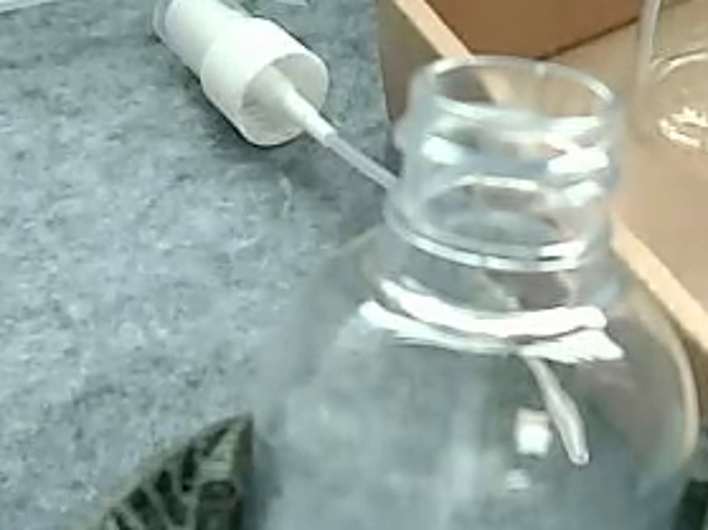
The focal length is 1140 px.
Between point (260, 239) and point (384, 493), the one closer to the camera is point (384, 493).
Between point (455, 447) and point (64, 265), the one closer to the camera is point (455, 447).
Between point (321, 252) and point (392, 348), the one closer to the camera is point (392, 348).
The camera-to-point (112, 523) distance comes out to 110 mm.
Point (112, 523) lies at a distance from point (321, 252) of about 126 mm.
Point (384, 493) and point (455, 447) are 8 mm apart.
